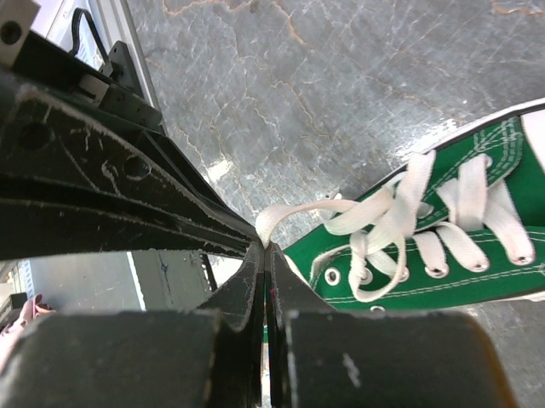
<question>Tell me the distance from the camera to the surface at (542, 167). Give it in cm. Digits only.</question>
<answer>14.2</answer>
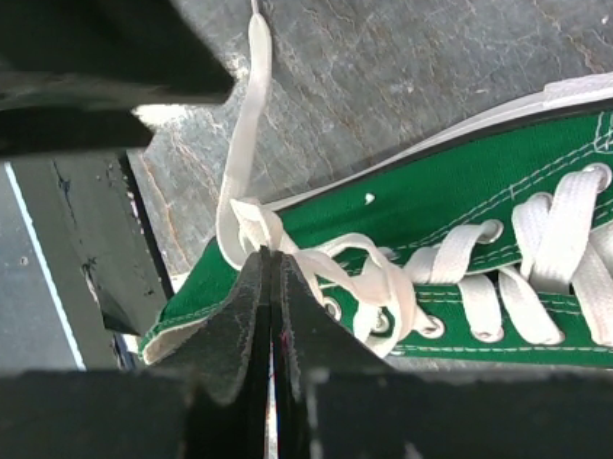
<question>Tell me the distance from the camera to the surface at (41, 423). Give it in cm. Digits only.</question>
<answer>3.3</answer>
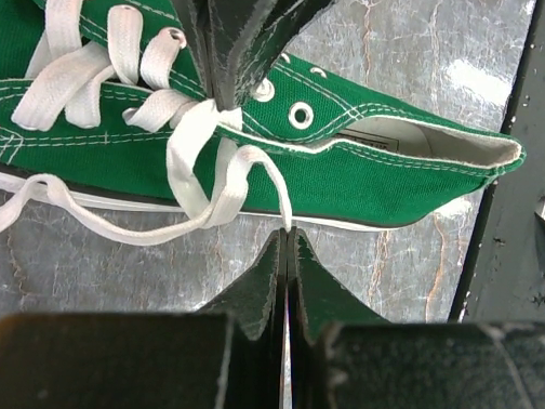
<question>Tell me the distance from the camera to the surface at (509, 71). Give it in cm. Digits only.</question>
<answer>26.5</answer>
